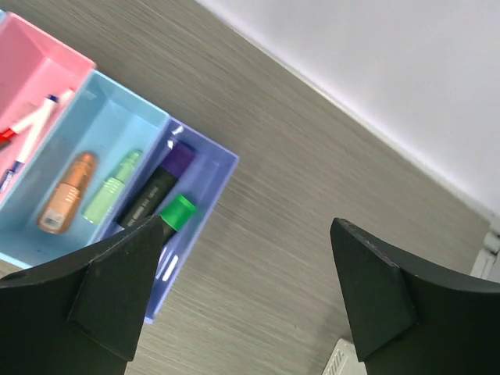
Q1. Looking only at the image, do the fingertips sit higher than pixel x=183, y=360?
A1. yes

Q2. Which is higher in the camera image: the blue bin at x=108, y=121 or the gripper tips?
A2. the blue bin at x=108, y=121

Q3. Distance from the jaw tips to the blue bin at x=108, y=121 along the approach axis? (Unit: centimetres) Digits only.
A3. 17.9

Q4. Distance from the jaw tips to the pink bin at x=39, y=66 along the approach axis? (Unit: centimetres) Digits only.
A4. 20.7

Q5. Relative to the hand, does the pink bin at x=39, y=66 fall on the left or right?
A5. left

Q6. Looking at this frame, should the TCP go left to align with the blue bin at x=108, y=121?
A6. yes

